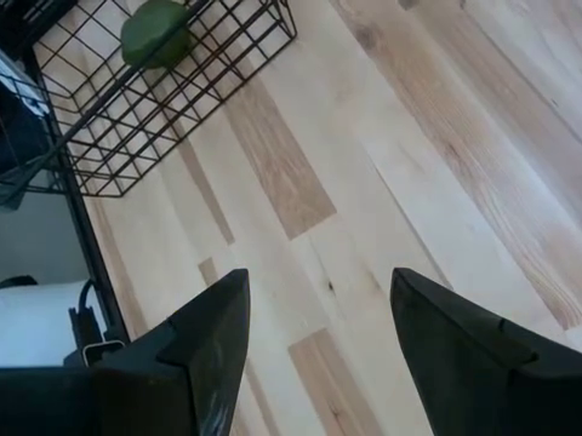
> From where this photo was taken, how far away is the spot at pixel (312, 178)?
33.0 cm
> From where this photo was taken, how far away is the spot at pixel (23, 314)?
57.1 cm
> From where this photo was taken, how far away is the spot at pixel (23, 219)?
167.5 cm
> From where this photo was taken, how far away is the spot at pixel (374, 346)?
29.0 cm
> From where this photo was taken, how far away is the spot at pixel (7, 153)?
98.6 cm
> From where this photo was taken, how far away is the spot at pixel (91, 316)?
35.7 cm
